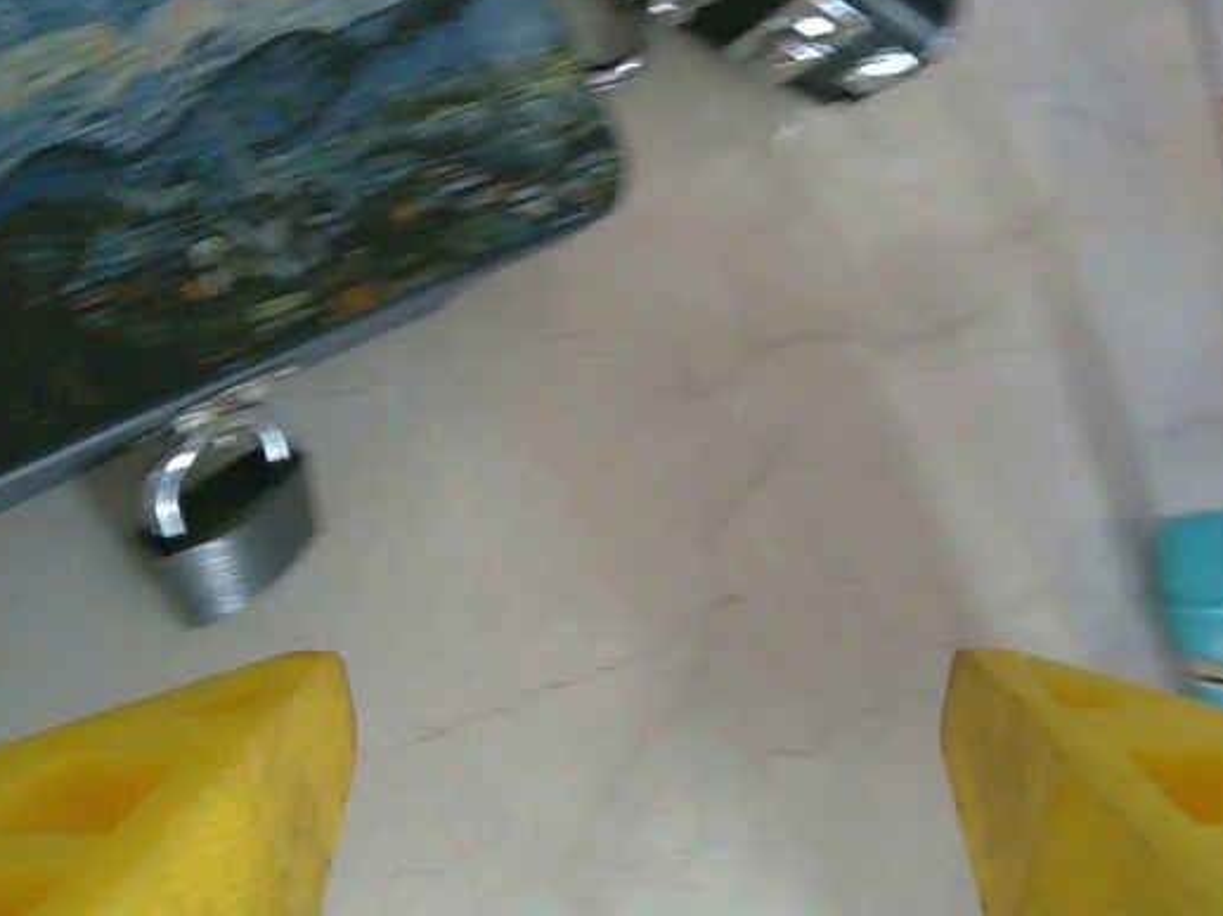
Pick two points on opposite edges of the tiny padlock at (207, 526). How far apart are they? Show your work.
Real size ≈ 3.0 cm
Endpoints: (152, 554), (307, 477)
Size in the image = √((307 - 152)² + (554 - 477)²) = 173 px
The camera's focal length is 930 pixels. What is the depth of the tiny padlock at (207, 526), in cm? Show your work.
Distance = focal length · real size / size in the image = 930 · 3.0 / 173 = 16.1 cm
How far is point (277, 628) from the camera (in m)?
0.195
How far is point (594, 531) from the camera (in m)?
0.249
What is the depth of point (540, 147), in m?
0.173
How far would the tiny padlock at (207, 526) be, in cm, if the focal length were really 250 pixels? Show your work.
Distance = focal length · real size / size in the image = 250 · 3.0 / 173 = 4.3 cm
